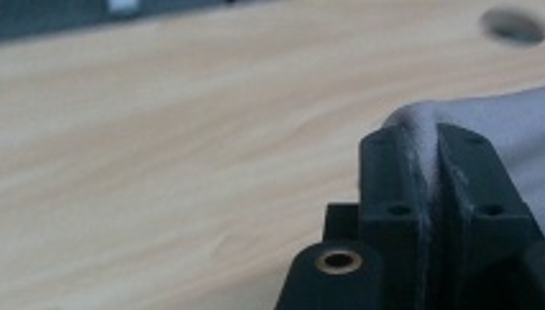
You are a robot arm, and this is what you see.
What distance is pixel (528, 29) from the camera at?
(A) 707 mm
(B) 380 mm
(B)
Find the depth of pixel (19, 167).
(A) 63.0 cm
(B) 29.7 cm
(B)
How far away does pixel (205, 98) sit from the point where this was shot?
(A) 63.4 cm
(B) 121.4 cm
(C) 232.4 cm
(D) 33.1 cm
(D)
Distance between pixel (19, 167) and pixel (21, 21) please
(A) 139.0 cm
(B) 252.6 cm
(A)
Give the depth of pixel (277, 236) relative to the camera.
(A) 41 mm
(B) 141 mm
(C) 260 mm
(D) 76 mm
(C)
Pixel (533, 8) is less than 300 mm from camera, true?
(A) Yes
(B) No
(B)
